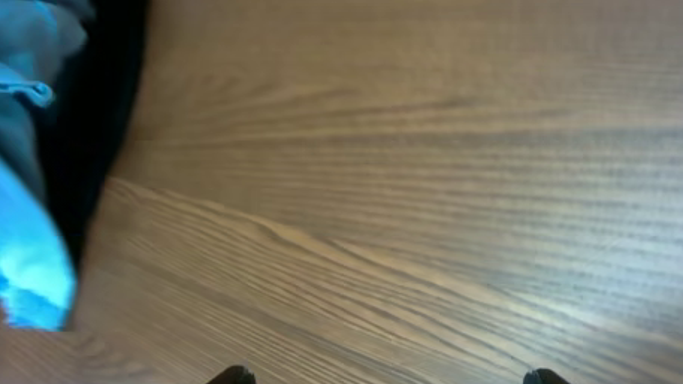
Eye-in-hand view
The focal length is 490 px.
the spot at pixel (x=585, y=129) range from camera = 11.3 inches
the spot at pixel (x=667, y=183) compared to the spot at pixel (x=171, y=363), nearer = the spot at pixel (x=667, y=183)
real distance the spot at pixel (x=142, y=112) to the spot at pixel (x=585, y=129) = 17.5 inches
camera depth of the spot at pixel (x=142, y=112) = 21.4 inches
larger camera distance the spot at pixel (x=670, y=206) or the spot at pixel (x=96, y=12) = the spot at pixel (x=96, y=12)
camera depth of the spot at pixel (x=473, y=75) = 13.3 inches
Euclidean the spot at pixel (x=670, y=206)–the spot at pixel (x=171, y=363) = 16.3 inches
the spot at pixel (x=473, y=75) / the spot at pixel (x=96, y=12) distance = 17.9 inches
